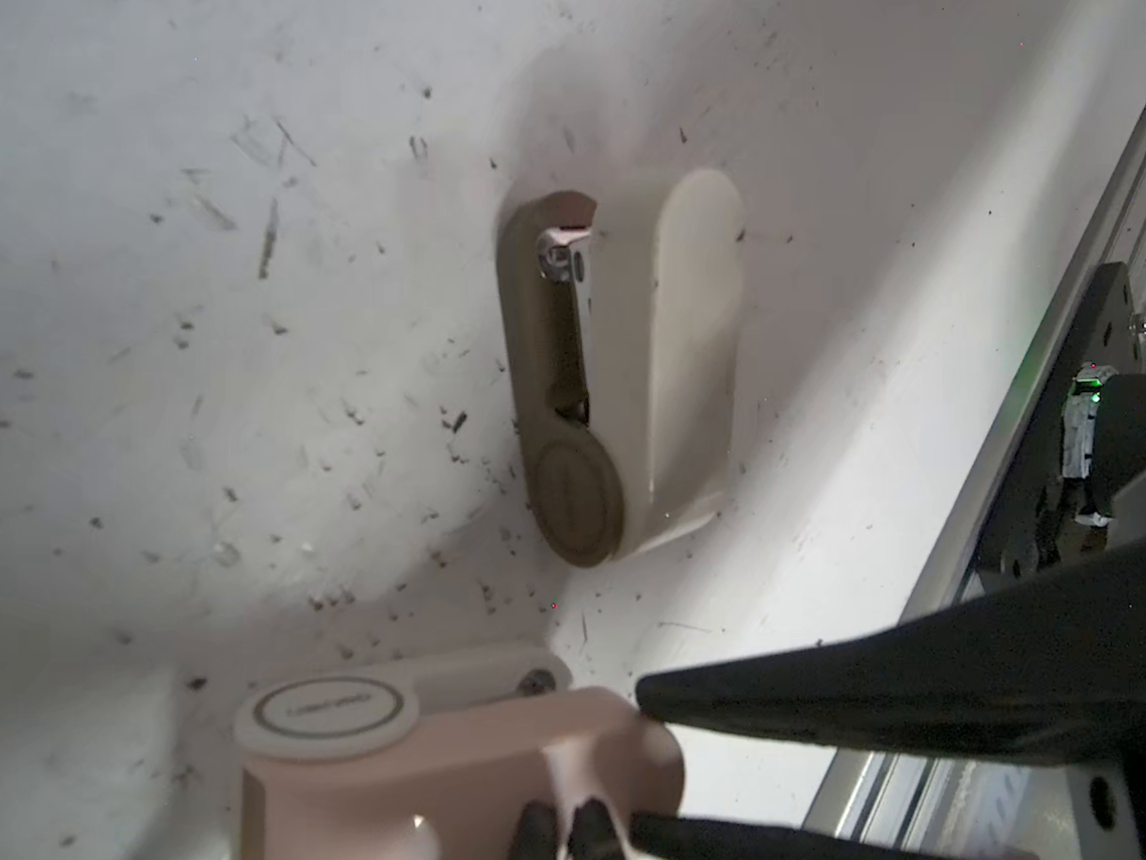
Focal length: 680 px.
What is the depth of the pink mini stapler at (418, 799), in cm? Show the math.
Physical size: about 6.4 cm
Opposite edges: (239, 828), (682, 758)
Apparent size = sqrt((682 - 239)^2 + (828 - 758)^2) = 448 px
Distance = focal length * physical size / apparent size = 680 * 6.4 / 448 = 9.7 cm
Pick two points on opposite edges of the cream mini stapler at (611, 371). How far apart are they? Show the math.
Physical size: about 4.2 cm
Opposite edges: (511, 384), (737, 357)
Apparent size = sqrt((737 - 511)^2 + (384 - 357)^2) = 228 px
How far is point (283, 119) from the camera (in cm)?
10.5
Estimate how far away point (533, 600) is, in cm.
14.0
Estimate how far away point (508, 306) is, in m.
0.131
